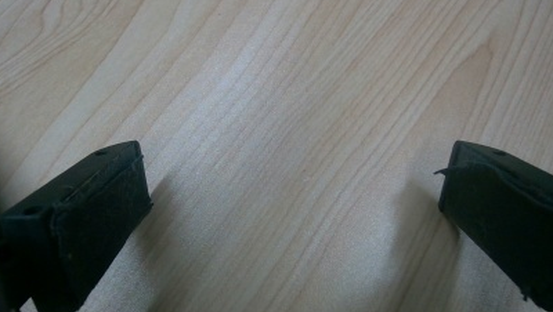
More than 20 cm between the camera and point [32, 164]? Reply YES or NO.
NO

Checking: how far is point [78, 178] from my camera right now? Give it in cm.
That's 6.2 cm.

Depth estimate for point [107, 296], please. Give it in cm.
Its depth is about 8.1 cm.

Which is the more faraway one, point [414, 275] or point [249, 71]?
It would be point [249, 71].

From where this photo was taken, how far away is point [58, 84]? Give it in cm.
It's about 11.0 cm away.

